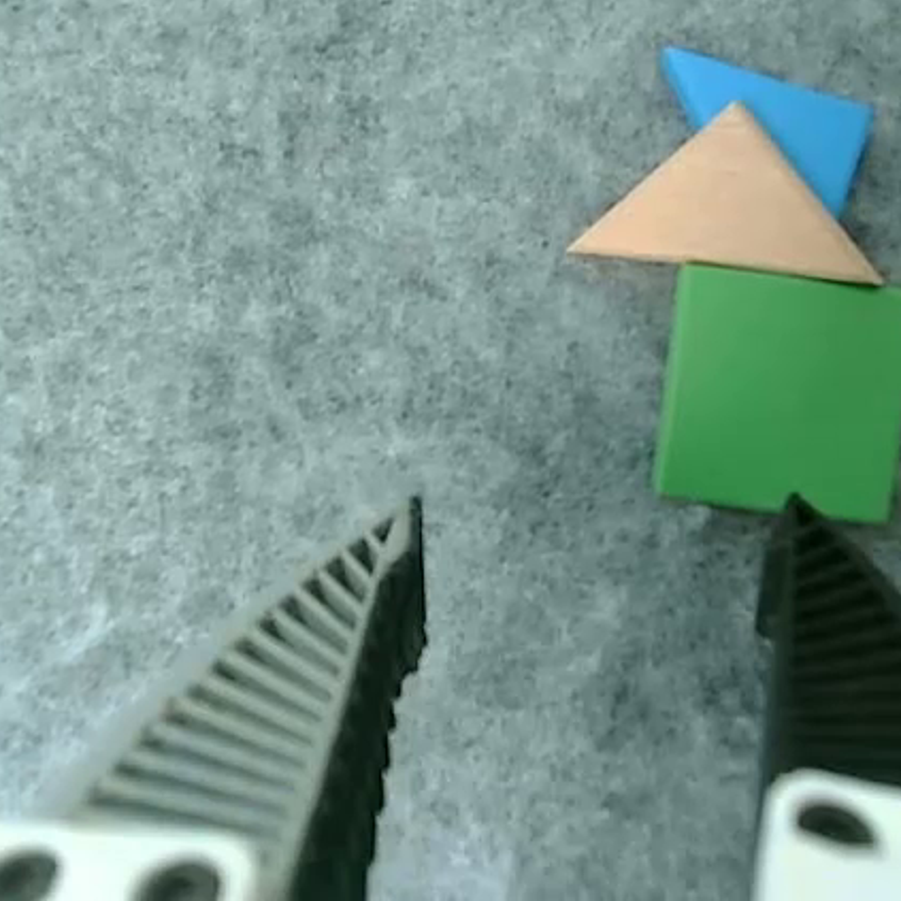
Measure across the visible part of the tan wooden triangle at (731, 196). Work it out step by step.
Physical size ~ 2.2 cm
Endpoints: (725, 265), (741, 104)
Size in pixels = sqrt((741 - 725)**2 + (265 - 104)**2) = 162 px
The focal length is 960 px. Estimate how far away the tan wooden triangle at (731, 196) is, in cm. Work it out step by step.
Depth = focal length * physical size / size in pixels = 960 * 2.2 / 162 = 13.0 cm
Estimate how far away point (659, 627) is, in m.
0.14
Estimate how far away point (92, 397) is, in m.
0.15
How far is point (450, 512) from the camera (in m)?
0.14
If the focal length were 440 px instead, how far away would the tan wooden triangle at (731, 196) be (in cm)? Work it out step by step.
Depth = focal length * physical size / size in pixels = 440 * 2.2 / 162 = 6.0 cm
